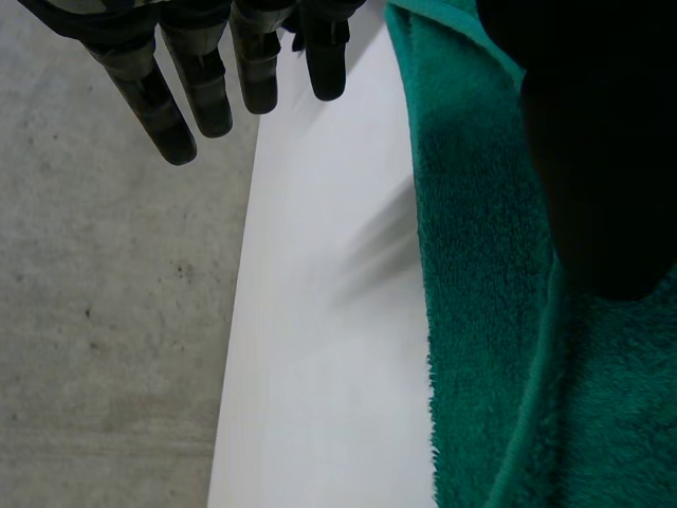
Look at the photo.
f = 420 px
is there a concrete floor here
(Y/N)
Y
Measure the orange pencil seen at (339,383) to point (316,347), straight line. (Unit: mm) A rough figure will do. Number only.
no orange pencil visible
Is the camera more than 520mm away from point (321,456)? (Y/N)
N
